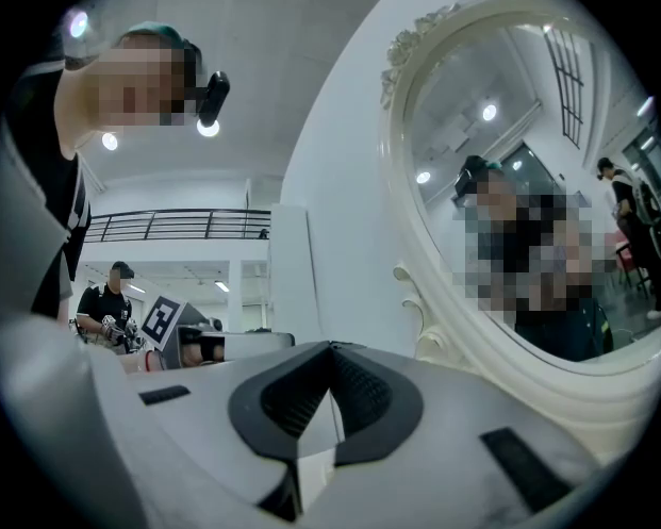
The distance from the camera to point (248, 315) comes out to 4.06 m.
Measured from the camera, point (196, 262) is 2.70 m away.
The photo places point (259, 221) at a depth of 3.57 m.
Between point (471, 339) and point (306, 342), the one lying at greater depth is point (306, 342).
